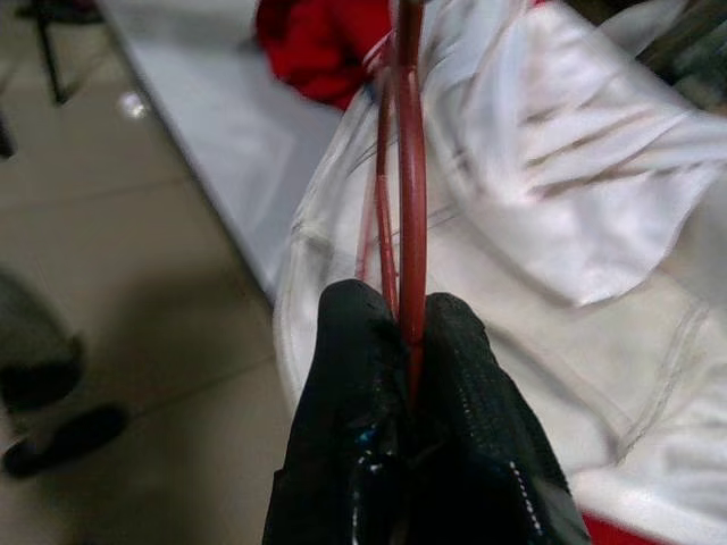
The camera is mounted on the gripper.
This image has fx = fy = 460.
Q: What's the depth of the point at (701,512) in this frame in centimetres? No need to be exact. Number only.
A: 21
Q: I'd like the distance from the camera to the point at (351,244). Give it in centimetres. No need to be exact. Number only.
A: 24
Q: From this vantage point, how far off is the point at (481,117) in centimetres? No need to be exact. Number only.
A: 29
Q: Judge whether the point at (675,426) lies more than 33 centimetres away from the camera.
A: no
Q: depth of the point at (223,367)
Give it in centimetres. No need to be exact. Number only.
A: 88
Q: Is the point at (619,105) further away from the camera than the point at (612,416)?
A: yes
Q: dist the point at (619,105) to the point at (675,426) in centimetres? No need to be exact. Number only.
A: 21
